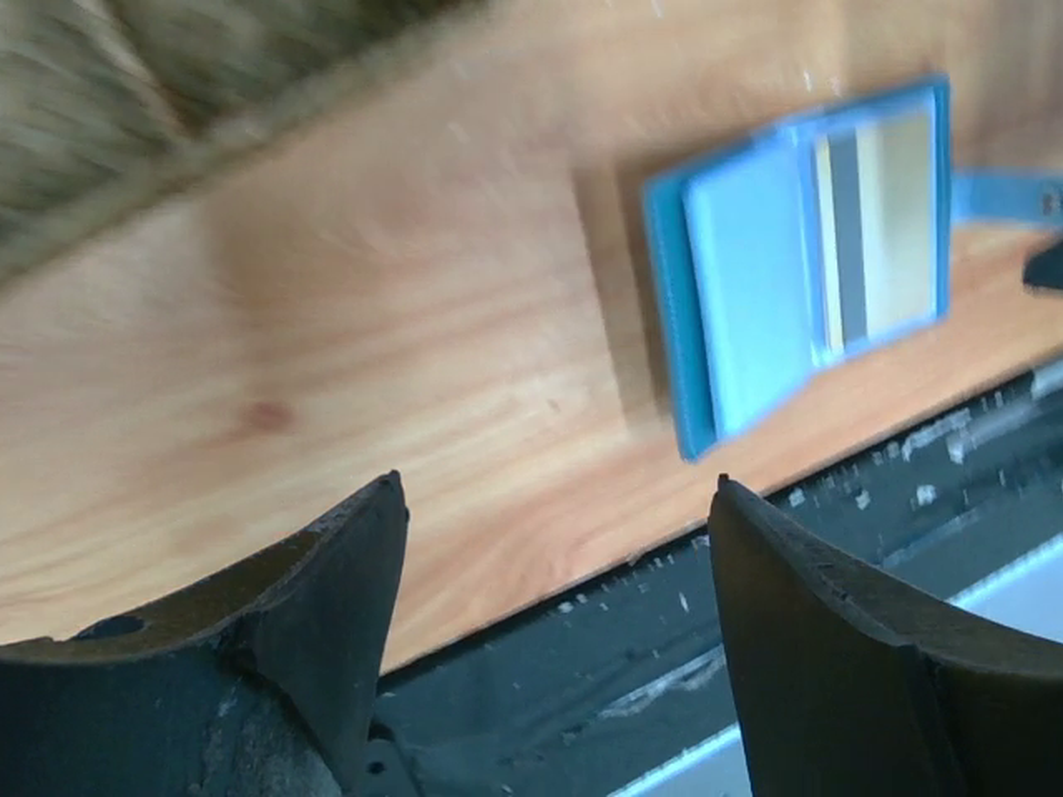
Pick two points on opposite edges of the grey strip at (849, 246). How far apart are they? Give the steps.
Actual span ≈ 8.1 cm
Opposite edges: (842, 139), (856, 341)
Apparent span = √((856 − 842)² + (341 − 139)²) = 202 px
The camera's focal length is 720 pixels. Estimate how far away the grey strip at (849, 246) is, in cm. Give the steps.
Distance = focal length × actual span / apparent span = 720 × 8.1 / 202 = 28.9 cm
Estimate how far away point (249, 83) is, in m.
0.20
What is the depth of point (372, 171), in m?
0.22
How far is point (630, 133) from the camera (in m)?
0.24
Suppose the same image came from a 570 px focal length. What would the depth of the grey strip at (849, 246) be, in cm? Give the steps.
Distance = focal length × actual span / apparent span = 570 × 8.1 / 202 = 22.9 cm
